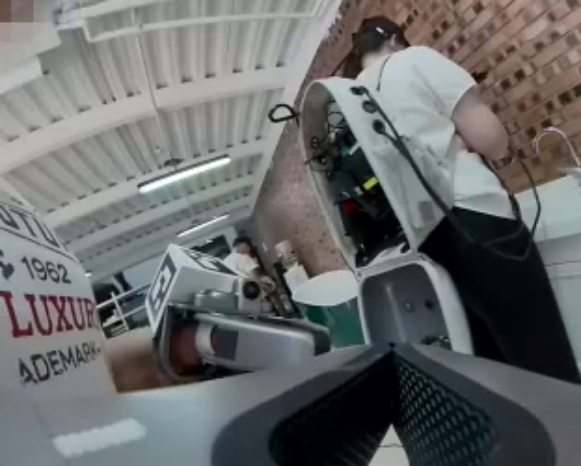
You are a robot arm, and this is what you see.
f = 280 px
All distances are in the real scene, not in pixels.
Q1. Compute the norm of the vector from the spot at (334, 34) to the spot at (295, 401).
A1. The distance is about 252 cm.

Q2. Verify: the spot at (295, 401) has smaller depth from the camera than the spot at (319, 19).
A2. Yes

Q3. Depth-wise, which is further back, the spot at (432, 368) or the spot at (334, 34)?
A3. It would be the spot at (334, 34).

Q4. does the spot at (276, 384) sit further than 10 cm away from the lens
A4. No

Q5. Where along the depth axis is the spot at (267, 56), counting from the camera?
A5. Approximately 290 cm.

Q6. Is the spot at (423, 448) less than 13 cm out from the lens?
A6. Yes

